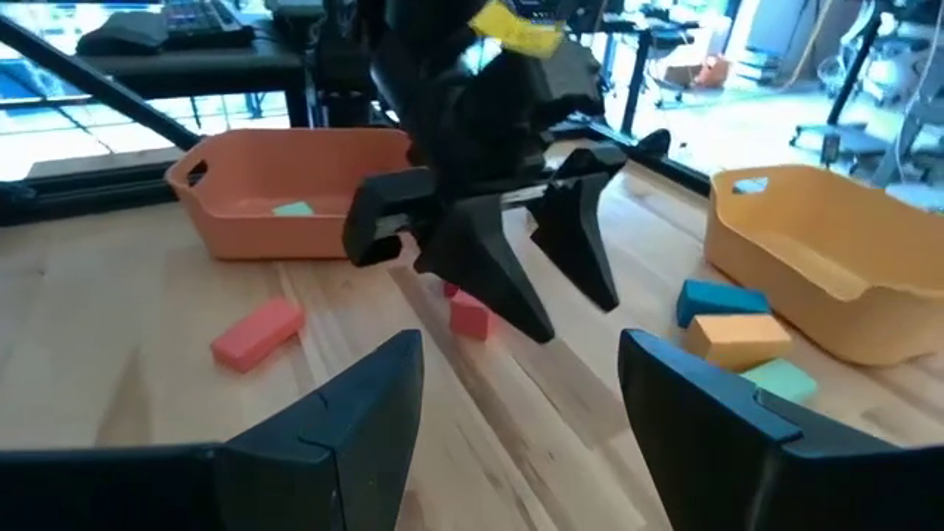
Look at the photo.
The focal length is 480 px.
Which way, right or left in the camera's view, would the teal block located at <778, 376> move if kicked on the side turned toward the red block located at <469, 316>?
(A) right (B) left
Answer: A
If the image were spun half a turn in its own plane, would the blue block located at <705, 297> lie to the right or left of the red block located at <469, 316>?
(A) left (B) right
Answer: A
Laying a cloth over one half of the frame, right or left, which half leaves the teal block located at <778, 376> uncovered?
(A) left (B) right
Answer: A
